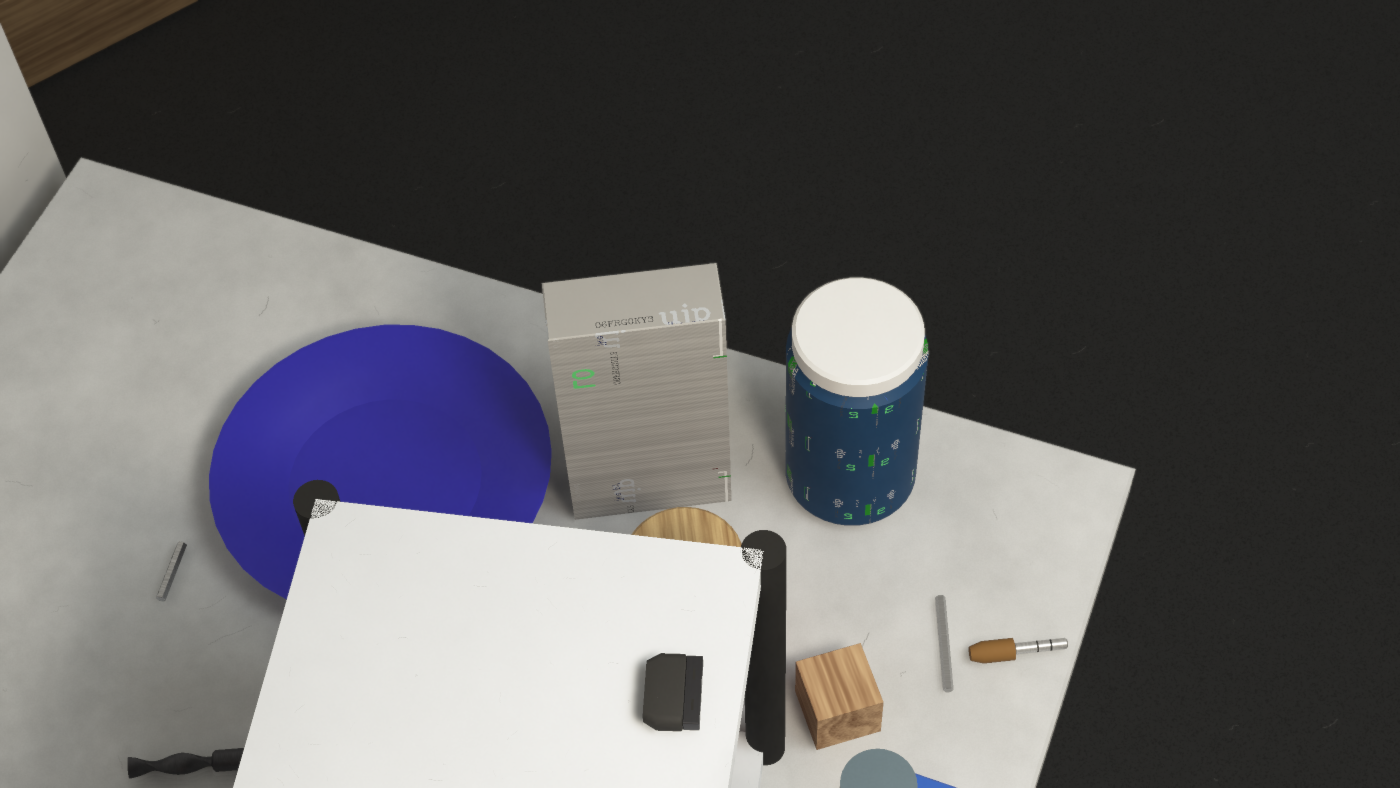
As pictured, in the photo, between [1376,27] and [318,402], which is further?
[1376,27]

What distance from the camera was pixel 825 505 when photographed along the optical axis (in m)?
1.232

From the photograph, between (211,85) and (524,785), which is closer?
(524,785)

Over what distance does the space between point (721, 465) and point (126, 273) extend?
418 millimetres

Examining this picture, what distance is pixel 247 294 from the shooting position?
1.357 m

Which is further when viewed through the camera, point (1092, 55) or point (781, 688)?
point (1092, 55)

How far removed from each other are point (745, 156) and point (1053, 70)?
352 mm

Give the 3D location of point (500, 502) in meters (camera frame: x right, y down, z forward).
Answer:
(-0.116, 0.063, 1.254)

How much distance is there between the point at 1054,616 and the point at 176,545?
0.505 meters

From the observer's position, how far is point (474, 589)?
3.244 feet

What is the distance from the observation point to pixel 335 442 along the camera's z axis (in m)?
1.288

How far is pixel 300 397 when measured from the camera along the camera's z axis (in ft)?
4.256

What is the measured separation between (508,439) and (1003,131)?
1.140 m

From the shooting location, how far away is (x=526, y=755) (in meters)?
0.942

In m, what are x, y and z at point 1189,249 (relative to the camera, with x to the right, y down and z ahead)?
(0.496, -0.146, 2.192)

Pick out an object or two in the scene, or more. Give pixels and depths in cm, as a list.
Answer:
- plug (673, 692): 94.5 cm

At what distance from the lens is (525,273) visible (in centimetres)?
219.9

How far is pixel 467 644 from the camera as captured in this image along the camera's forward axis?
0.973 m
